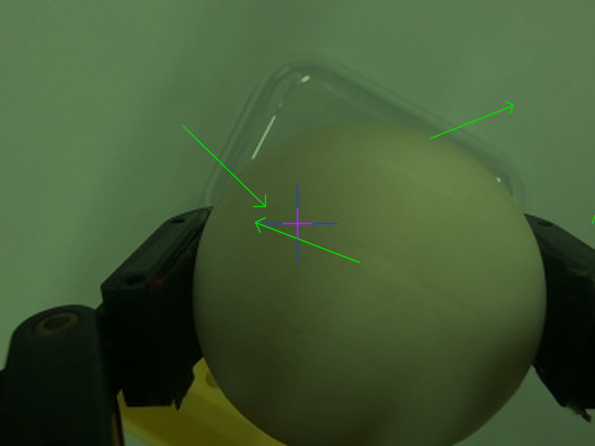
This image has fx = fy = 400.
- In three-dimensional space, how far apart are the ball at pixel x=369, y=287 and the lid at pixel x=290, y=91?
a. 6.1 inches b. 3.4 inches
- a
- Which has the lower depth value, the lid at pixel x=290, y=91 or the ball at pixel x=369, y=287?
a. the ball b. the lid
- a
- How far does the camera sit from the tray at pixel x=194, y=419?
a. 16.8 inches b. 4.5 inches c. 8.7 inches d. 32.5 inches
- c
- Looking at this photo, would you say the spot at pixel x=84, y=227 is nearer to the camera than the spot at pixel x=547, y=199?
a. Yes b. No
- b
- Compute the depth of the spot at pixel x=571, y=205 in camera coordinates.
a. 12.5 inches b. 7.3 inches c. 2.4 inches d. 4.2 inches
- b
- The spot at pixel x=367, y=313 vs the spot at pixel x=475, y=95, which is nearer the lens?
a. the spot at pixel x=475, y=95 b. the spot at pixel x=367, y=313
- b
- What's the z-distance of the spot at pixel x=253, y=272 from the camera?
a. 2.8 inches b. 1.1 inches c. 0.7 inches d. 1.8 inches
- a
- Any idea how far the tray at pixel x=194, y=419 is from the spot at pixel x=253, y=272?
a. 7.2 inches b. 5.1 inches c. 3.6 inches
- a
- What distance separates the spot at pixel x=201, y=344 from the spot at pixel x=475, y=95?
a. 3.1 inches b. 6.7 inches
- b
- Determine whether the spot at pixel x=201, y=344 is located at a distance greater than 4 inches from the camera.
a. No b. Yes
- a
